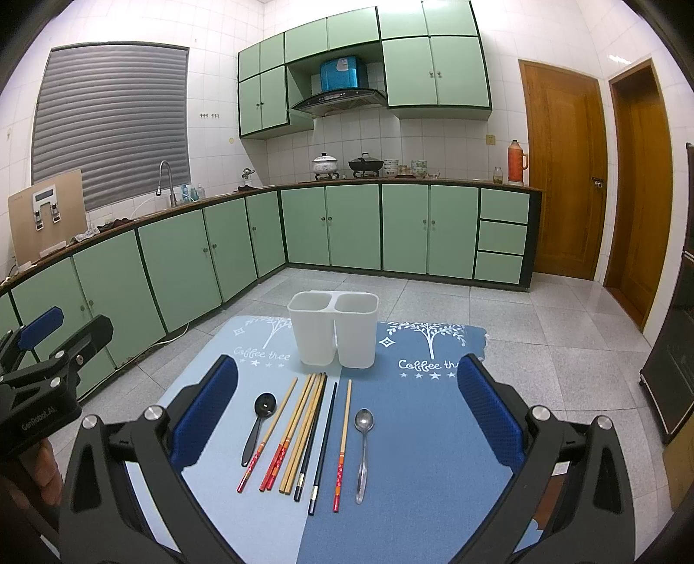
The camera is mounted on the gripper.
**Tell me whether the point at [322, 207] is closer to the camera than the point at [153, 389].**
no

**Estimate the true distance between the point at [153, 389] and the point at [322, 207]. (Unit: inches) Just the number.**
70.9

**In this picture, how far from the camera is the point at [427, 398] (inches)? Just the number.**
15.2

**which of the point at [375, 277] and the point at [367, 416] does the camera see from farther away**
point at [375, 277]

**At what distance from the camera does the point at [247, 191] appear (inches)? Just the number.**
75.0

